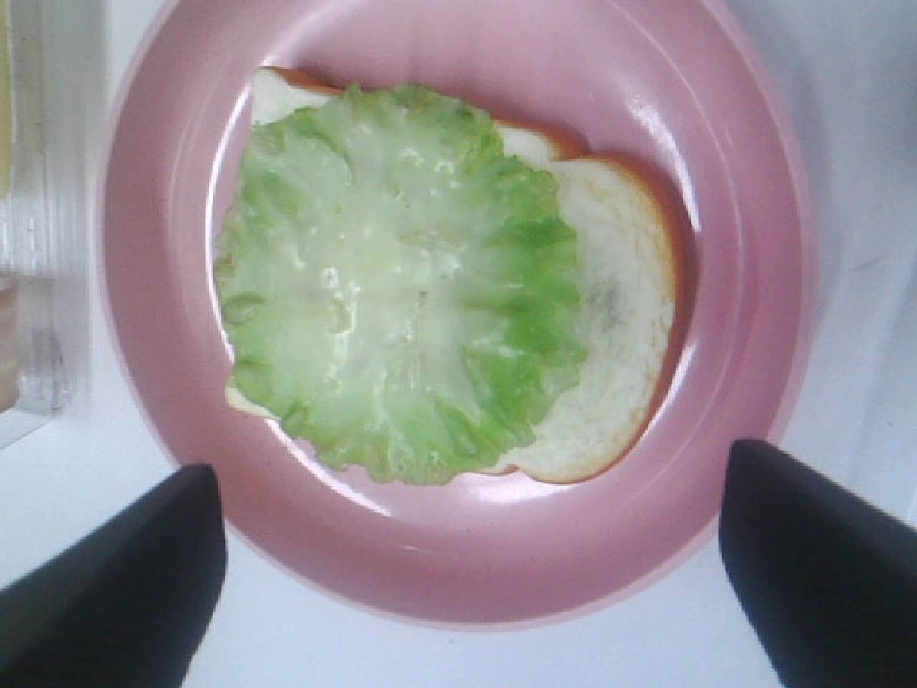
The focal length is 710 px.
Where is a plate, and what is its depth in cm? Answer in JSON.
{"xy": [656, 79], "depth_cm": 19.5}
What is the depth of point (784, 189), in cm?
17.5
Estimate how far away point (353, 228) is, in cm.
20.1
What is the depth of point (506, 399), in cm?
19.9
